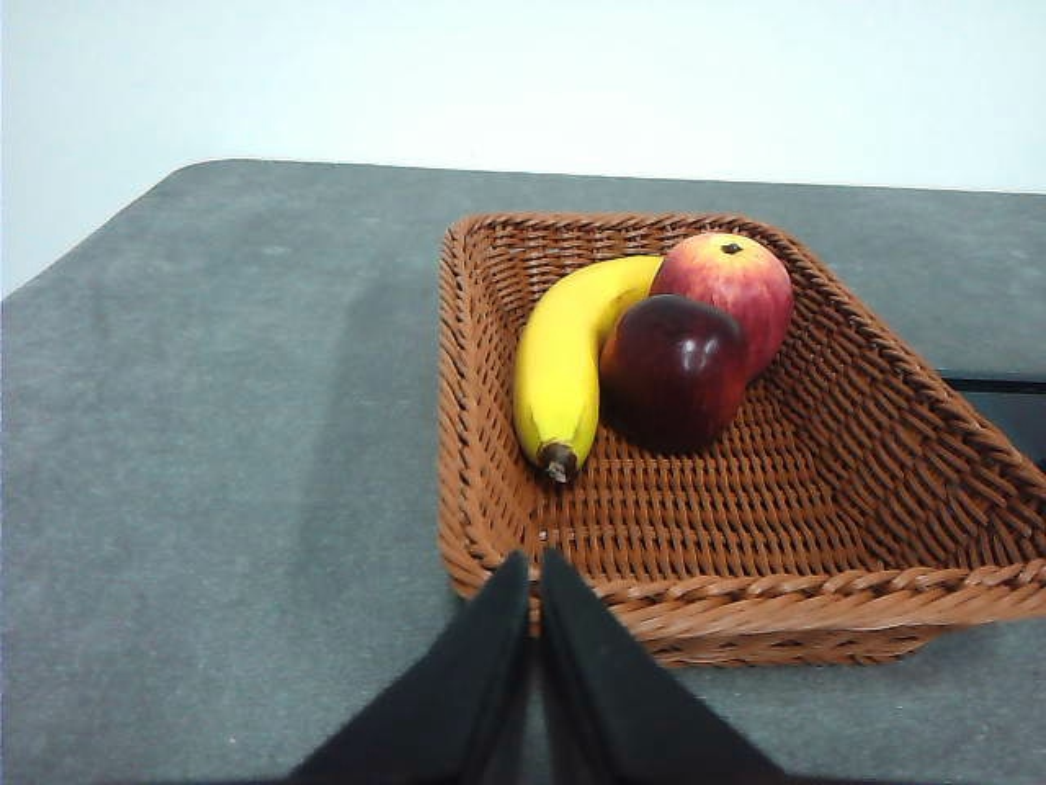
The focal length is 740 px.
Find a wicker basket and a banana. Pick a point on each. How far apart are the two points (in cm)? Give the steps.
Wicker basket: at (858, 522), depth ≈ 29.1 cm
Banana: at (576, 314), depth ≈ 34.9 cm
Gap across the image ≈ 13.8 cm
Depth gap = 34.9 - 29.1 = 5.8 cm
Straight-line distance = sqrt(gap across the image^2 + depth gap^2) = sqrt(13.8^2 + 5.8^2) = 15.0 cm
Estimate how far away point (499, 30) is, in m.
0.628
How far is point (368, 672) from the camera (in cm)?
23.9
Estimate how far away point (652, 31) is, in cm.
63.3
